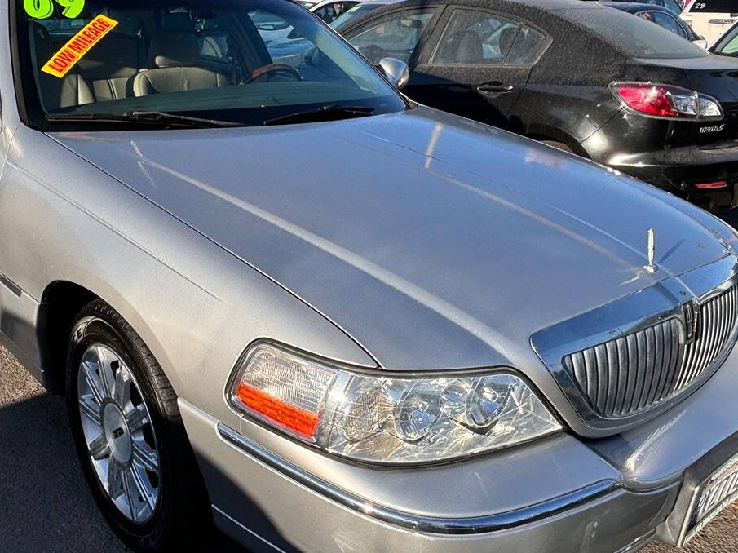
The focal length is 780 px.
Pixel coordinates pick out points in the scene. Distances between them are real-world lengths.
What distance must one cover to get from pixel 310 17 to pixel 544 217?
2021 millimetres

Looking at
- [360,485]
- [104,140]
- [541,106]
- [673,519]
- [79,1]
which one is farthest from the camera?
[541,106]

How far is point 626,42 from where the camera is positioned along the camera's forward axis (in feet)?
17.4

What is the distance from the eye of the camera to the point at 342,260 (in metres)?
1.92

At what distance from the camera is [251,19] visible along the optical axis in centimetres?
352

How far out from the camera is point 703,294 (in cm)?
219

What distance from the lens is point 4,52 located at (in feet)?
8.87

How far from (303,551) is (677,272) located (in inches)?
49.0

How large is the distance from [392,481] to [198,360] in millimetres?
562

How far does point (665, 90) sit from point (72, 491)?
13.2 ft

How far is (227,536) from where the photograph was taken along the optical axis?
2.02m

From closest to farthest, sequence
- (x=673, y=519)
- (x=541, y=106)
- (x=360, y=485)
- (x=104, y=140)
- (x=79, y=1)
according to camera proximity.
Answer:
(x=360, y=485) < (x=673, y=519) < (x=104, y=140) < (x=79, y=1) < (x=541, y=106)

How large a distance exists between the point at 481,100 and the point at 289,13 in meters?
2.08

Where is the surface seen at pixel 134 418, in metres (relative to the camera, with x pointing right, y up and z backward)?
(-0.68, -0.41, -2.23)

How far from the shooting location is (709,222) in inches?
107

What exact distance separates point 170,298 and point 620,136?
12.1ft

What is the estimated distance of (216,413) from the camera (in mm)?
1837

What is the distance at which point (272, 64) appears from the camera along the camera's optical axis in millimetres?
3392

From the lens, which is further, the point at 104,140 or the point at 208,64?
the point at 208,64

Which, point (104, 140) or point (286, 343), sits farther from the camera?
point (104, 140)

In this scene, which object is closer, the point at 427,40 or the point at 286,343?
the point at 286,343

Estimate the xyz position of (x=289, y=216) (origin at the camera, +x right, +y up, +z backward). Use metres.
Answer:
(-0.22, 0.16, -2.12)

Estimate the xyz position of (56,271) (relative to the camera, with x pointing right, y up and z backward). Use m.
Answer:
(-0.93, 0.02, -2.29)
